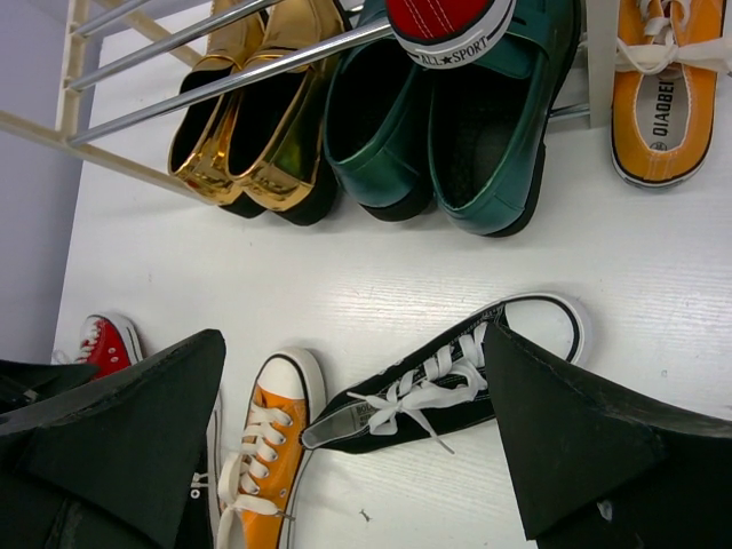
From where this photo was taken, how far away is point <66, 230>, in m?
About 0.755 m.
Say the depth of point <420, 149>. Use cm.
About 36.2 cm.
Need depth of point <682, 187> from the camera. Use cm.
About 35.1 cm.
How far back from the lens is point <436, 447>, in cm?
About 41.1 cm.
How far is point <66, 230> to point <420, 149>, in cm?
About 67.7 cm.
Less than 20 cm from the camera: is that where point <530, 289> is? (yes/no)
No.
